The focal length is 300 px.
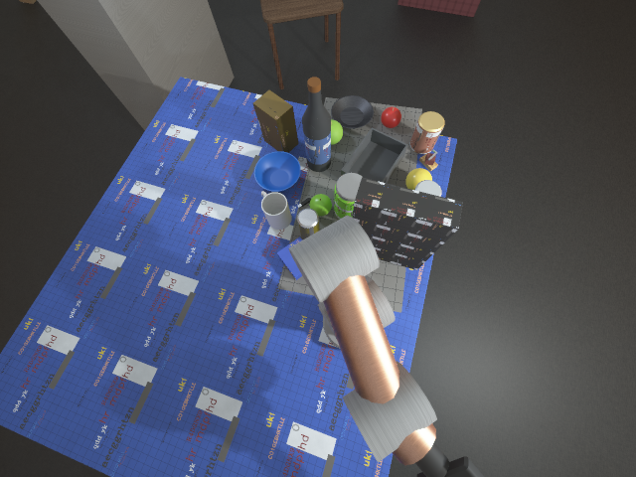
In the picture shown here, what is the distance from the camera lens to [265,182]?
930mm

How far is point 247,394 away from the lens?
72.9 cm

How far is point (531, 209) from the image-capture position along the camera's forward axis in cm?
164.9

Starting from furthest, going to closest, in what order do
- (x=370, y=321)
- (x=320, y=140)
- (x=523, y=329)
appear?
(x=523, y=329) → (x=320, y=140) → (x=370, y=321)

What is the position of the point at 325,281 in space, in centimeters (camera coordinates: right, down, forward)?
(1.2, 6.7, 46.7)

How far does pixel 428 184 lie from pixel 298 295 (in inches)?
17.57

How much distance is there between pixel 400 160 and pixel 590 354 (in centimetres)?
132.5

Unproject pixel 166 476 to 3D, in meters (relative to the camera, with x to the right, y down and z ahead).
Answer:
(-0.338, 0.531, 0.676)

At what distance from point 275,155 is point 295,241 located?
11.53 inches

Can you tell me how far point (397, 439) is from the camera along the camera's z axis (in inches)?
18.32

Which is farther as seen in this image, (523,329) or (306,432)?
(523,329)

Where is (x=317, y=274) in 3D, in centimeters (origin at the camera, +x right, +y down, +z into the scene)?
(-0.1, 5.5, 46.3)

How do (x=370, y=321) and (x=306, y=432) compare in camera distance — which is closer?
(x=370, y=321)

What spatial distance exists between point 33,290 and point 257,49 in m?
2.045

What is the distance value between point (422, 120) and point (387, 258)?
1.349 feet

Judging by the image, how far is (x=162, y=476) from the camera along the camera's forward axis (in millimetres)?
676

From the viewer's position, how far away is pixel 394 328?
0.770 meters

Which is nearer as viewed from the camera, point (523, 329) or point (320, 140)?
point (320, 140)

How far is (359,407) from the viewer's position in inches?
18.96

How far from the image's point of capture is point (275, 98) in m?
0.852

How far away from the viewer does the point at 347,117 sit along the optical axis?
3.329ft

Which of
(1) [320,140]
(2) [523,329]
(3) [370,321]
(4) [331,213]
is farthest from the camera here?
(2) [523,329]

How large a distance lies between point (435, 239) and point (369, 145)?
1.536 feet
